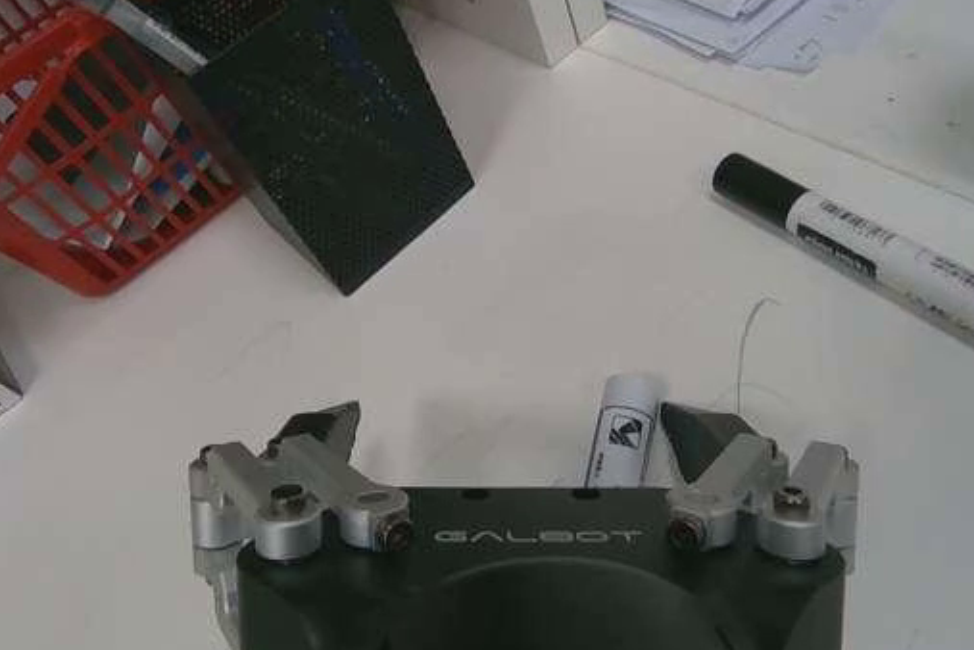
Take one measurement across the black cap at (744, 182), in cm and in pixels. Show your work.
True span ≈ 2.9 cm
Opposite edges: (716, 168), (791, 207)
Span in the image = √((791 - 716)² + (207 - 168)²) = 85 px
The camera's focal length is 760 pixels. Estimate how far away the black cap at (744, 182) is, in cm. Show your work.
Depth = focal length × true span / span in the image = 760 × 2.9 / 85 = 25.9 cm
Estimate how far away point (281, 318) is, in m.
0.302
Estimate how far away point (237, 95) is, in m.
0.231
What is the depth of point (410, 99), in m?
0.273
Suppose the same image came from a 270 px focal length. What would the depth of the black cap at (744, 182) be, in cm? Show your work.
Depth = focal length × true span / span in the image = 270 × 2.9 / 85 = 9.2 cm
